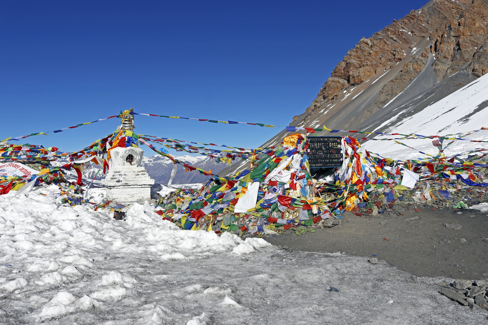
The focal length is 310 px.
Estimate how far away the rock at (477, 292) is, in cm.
350.6
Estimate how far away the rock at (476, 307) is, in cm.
328.9
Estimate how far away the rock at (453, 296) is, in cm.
354.3
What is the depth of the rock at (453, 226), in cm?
615.2
